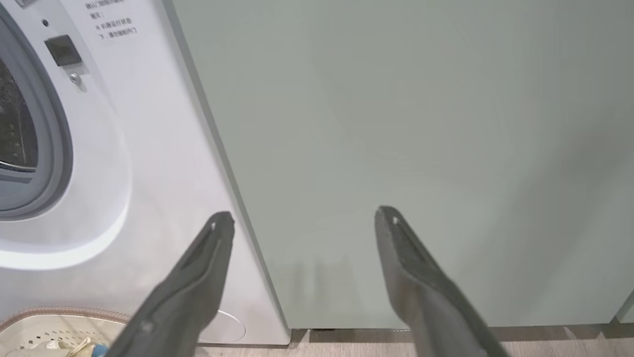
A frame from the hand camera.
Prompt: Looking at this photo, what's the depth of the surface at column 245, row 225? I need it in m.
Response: 0.348 m

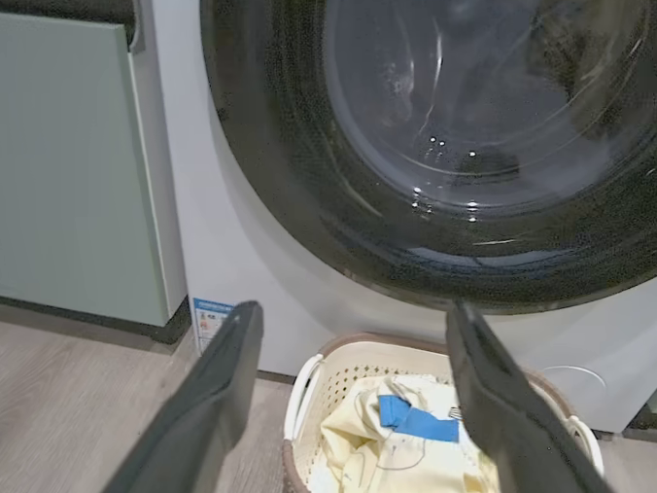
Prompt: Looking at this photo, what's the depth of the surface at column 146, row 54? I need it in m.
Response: 0.461 m

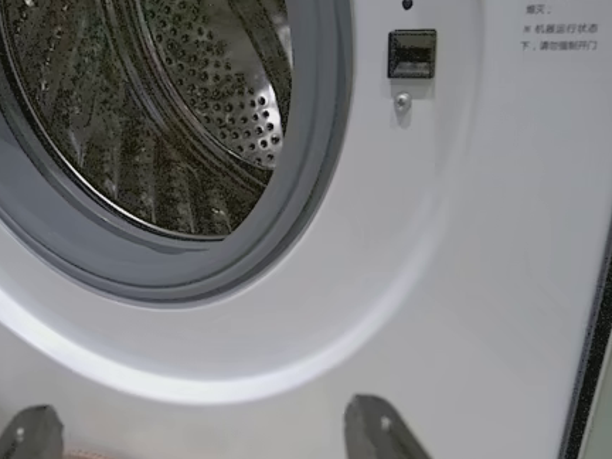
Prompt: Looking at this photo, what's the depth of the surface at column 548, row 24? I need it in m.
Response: 0.302 m

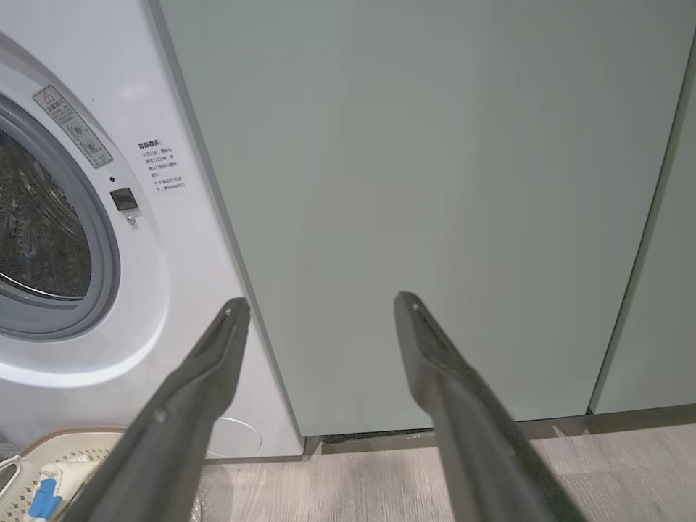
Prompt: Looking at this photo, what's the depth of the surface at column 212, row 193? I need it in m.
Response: 0.334 m

